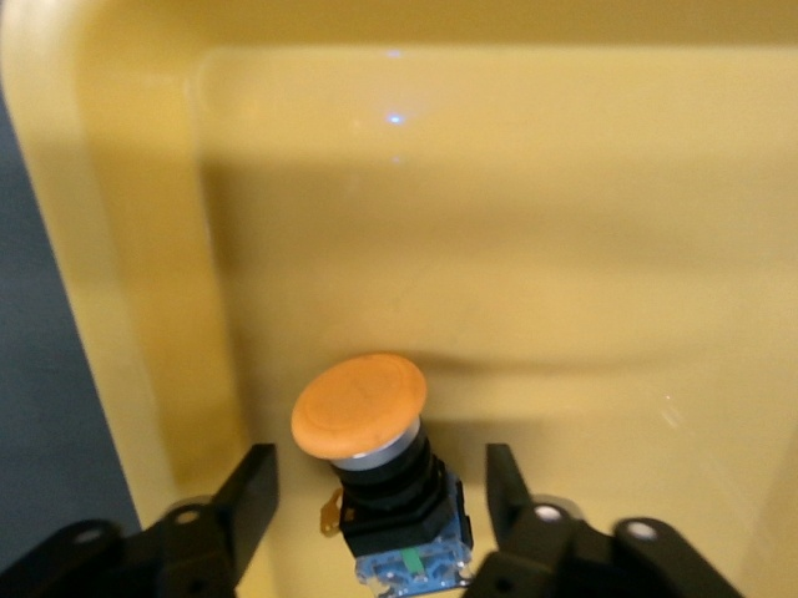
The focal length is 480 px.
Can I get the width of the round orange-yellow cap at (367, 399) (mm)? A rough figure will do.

Approx. 38mm.

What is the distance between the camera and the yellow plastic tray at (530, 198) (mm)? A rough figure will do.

Approx. 132mm.

